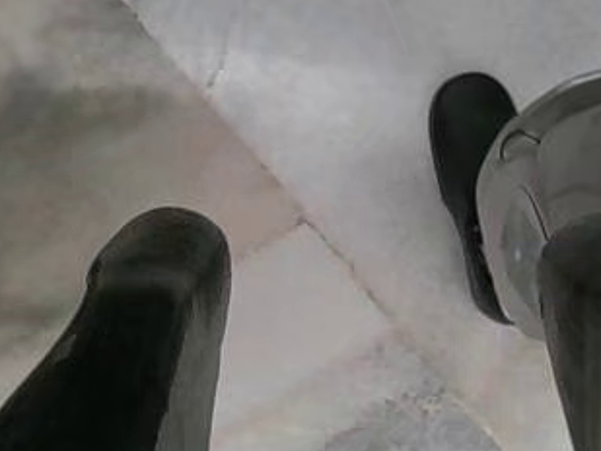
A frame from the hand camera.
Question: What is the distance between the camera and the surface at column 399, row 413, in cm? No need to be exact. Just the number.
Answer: 63

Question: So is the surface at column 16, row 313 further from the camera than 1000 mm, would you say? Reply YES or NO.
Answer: NO

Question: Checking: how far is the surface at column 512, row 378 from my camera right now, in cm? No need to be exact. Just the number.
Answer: 61

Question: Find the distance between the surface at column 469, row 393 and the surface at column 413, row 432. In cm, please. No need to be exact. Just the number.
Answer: 5

